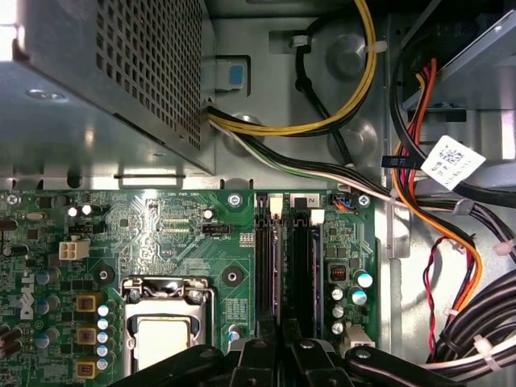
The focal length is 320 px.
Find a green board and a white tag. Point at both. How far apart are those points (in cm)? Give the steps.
Green board: at (162, 226), depth ≈ 18.4 cm
White tag: at (451, 161), depth ≈ 9.9 cm
Difference across the image ≈ 11.9 cm
Depth difference = 18.4 - 9.9 = 8.5 cm
Total distance = √(difference across the image² + depth difference²) = √(11.9² + 8.5²) = 14.6 cm
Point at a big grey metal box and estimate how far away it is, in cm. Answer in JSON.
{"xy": [106, 72], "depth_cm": 6.6}
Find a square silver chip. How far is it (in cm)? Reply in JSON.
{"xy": [165, 343], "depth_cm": 17.5}
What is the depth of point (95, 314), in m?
0.180
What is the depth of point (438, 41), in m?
0.123
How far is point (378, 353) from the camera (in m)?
0.105
